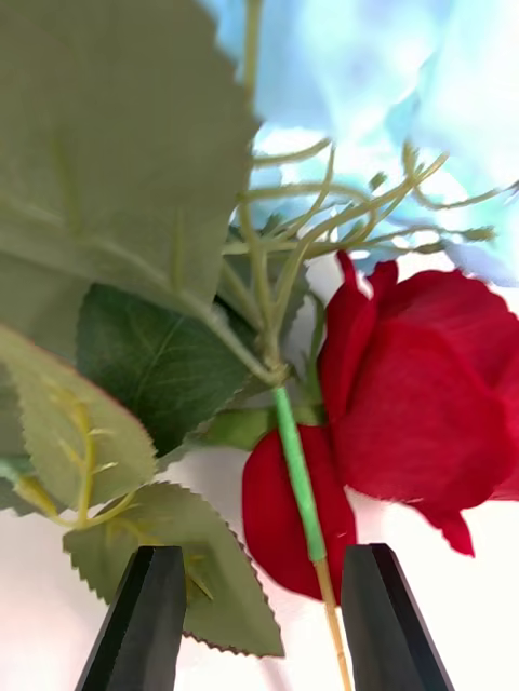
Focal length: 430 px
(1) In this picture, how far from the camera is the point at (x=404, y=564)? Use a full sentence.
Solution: The z-distance from the camera to the point at (x=404, y=564) is 14.8 cm.
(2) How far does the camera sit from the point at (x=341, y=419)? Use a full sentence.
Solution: The range from the camera to the point at (x=341, y=419) is 11.1 cm.
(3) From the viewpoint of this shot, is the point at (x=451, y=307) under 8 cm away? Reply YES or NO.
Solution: NO
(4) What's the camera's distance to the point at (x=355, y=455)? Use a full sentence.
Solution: The camera is separated from the point at (x=355, y=455) by 10.9 cm.
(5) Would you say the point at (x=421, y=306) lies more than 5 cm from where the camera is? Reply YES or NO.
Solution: YES
